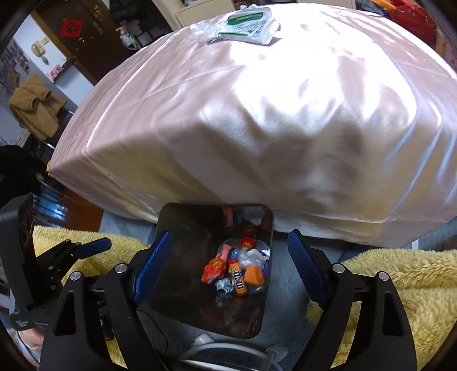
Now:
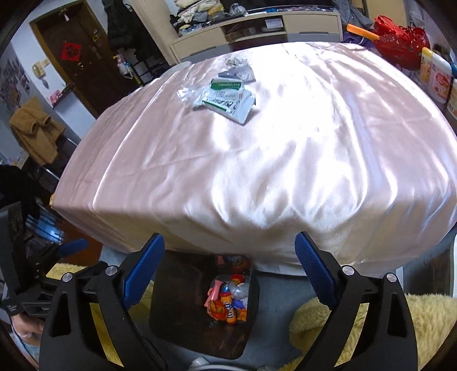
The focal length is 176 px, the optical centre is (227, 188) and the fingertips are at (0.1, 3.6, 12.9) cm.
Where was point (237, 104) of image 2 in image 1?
[261, 28]
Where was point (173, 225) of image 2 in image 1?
[181, 145]
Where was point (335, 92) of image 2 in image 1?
[361, 32]
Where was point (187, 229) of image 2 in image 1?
[199, 154]
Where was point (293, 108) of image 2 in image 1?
[319, 37]
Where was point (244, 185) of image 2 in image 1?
[277, 86]
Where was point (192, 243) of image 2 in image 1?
[202, 182]
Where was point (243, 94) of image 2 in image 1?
[266, 20]
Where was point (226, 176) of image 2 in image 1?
[254, 79]
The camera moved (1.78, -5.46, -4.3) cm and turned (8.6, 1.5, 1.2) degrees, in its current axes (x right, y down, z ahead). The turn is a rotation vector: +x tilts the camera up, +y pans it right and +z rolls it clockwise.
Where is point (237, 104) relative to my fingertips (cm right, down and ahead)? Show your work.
Match in image 1: (261, 28)
Lens distortion: too large to triangulate
Depth ≈ 20.6 cm
Right of the camera ≈ 1.3 cm
Down from the camera ≈ -10.6 cm
Offset = (right, down, depth) - fingertips = (1.3, -10.6, 20.6) - (0.1, 3.6, 12.9) = (1.2, -14.2, 7.7) cm
If I closed now, would that point be between the fingertips? no
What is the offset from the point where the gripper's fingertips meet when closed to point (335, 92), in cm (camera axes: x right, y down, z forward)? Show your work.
Match in image 1: (361, 32)
Lens distortion: too large to triangulate
Depth ≈ 18.7 cm
Right of the camera ≈ 15.2 cm
Down from the camera ≈ -13.5 cm
Offset = (right, down, depth) - fingertips = (15.2, -13.5, 18.7) - (0.1, 3.6, 12.9) = (15.1, -17.1, 5.8) cm
If I closed now, would that point be between the fingertips? no
